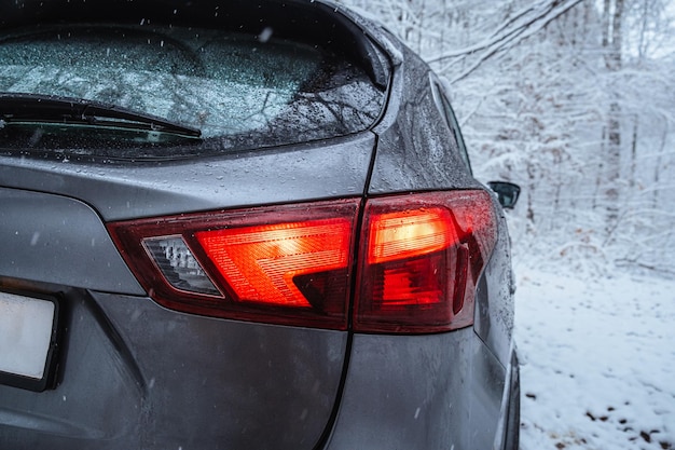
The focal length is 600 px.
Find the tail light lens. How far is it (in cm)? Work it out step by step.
Location: (322, 262)
Opposite edges: (128, 262), (487, 256)
Size in the image = sqrt((487 - 128)**2 + (262 - 256)**2) = 359 px
Physical size ~ 46.0 cm
Distance from the camera = focal length * physical size / size in the image = 600 * 46.0 / 359 = 76.9 cm
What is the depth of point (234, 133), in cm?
86.3
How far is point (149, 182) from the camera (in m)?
0.766
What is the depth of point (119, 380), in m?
0.754
